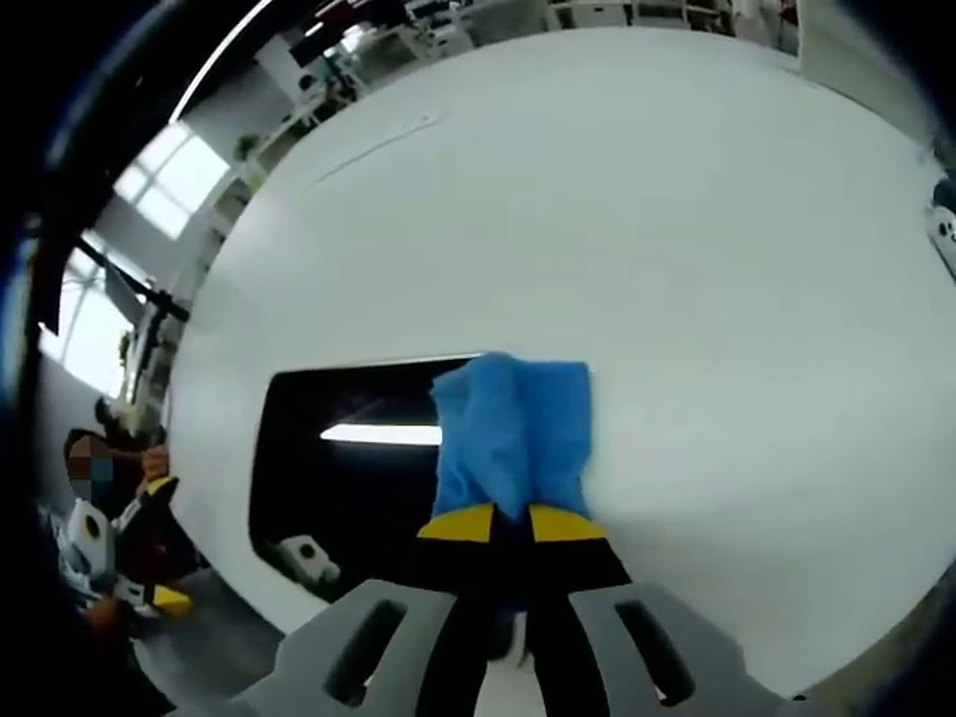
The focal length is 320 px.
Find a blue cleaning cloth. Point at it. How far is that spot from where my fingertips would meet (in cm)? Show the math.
Where the fingertips would meet: at (522, 494), depth ≈ 12.8 cm
Blue cleaning cloth: at (513, 417), depth ≈ 11.6 cm
Forward = object depth - fingertip depth = 11.6 - 12.8 = -1.2 cm
Right of the fingertips ≈ -0.5 cm
Down from the fingertips ≈ -3.6 cm
Total distance = √(forward² + right² + down²) = √((-1.2)² + (-0.5)² + (-3.6)²) = 3.8 cm
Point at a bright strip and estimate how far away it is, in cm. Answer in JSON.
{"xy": [347, 432], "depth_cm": 18.0}
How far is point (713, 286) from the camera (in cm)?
14.1
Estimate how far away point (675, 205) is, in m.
0.167
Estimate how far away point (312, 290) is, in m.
0.263
